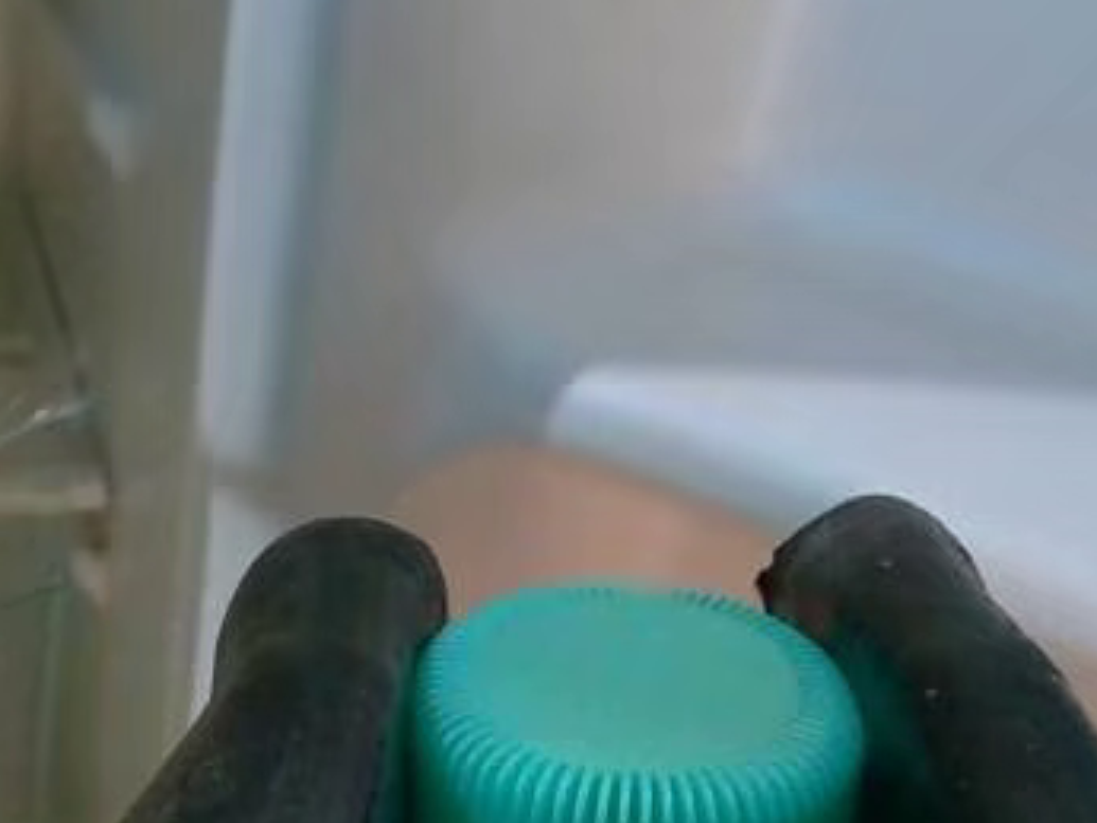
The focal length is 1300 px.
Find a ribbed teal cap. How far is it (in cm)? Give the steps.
Pixel: (634, 757)
Endpoints: (414, 790), (849, 815)
Apparent size = √((849 - 414)² + (815 - 790)²) = 436 px
Physical size ≈ 2.5 cm
Distance from the camera = focal length × physical size / apparent size = 1300 × 2.5 / 436 = 7.5 cm
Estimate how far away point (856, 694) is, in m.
0.081
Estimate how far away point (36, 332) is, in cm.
36.9
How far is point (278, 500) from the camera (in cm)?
21.4
